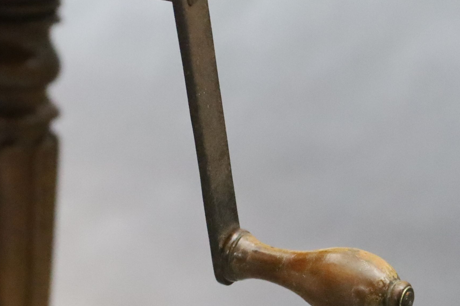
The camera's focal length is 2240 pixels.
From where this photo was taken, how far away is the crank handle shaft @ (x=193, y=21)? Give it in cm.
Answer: 108.8
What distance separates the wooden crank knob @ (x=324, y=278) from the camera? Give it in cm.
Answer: 105.0
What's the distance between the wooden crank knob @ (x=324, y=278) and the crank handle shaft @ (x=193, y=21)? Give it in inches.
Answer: 5.6
